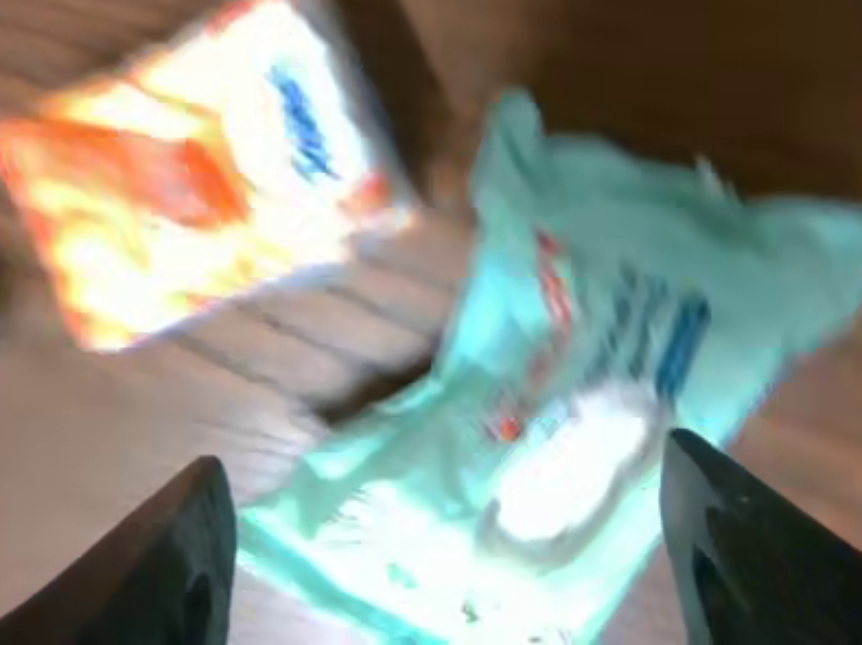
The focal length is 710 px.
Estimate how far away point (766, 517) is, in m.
0.070
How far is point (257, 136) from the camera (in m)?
0.133
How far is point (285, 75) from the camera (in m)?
0.131
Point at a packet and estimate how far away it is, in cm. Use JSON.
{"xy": [204, 178], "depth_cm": 13.4}
